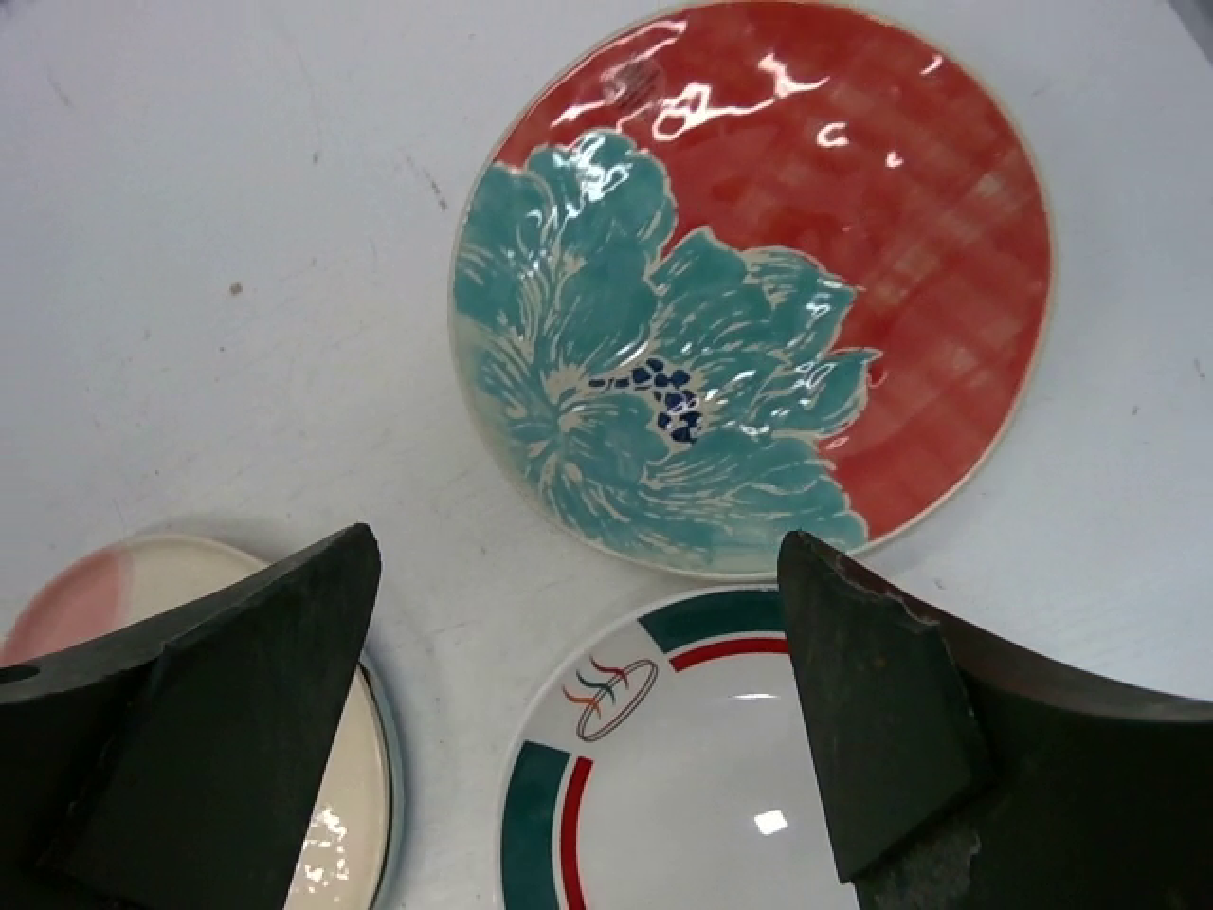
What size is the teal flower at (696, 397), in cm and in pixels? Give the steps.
Real span: about 17.7 cm
Opposite edges: (460, 241), (846, 496)
Span in pixels = sqrt((846 - 460)^2 + (496 - 241)^2) = 463 px
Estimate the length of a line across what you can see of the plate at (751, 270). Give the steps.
Real span: about 21.3 cm
Opposite edges: (473, 195), (1025, 379)
Span in pixels = sqrt((1025 - 473)^2 + (379 - 195)^2) = 582 px
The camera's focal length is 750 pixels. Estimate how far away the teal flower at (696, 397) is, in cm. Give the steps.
Distance from the camera = focal length * real span / span in pixels = 750 * 17.7 / 463 = 28.7 cm
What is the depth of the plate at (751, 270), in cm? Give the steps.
Distance from the camera = focal length * real span / span in pixels = 750 * 21.3 / 582 = 27.4 cm
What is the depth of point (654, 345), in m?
0.289
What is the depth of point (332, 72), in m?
0.351
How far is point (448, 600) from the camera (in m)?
0.313
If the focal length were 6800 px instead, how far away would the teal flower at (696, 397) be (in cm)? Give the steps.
Distance from the camera = focal length * real span / span in pixels = 6800 * 17.7 / 463 = 260.0 cm
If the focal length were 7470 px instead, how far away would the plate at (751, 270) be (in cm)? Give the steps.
Distance from the camera = focal length * real span / span in pixels = 7470 * 21.3 / 582 = 273.4 cm
